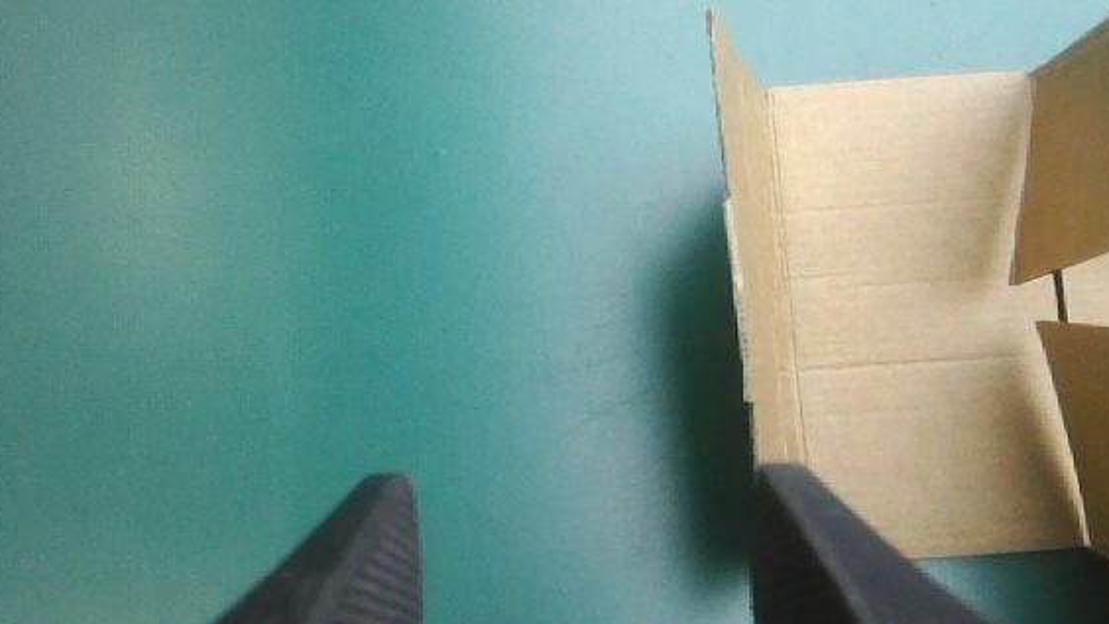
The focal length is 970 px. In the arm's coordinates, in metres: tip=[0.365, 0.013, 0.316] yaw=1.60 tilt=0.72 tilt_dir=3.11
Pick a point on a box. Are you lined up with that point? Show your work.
Box: at (1062, 443)
Where the gripper would land if lowered straight down: (553, 607)
Offset right in the picture ≈ 0.185 m
Offset up in the picture ≈ 0.053 m
Picture right, in the arm's axes = (cos(yaw), sin(yaw)) = (cos(1.60), sin(1.60)) = (-0.029, 1.000)
Picture up, in the arm's axes = (-sin(yaw), cos(yaw)) = (-1.000, -0.029)
Move = offset right × picture right + offset up × picture up = 0.185 × (-0.029, 1.000) + 0.053 × (-1.000, -0.029) = (-0.058, 0.183) m
New position = tip + move = (0.365, 0.013) + (-0.058, 0.183) = (0.307, 0.196) m
Length of the move = √((-0.058)² + 0.183²) = 0.192 m
Lined up (within 0.02 m)? 0.192 ≥ 0.02, so no
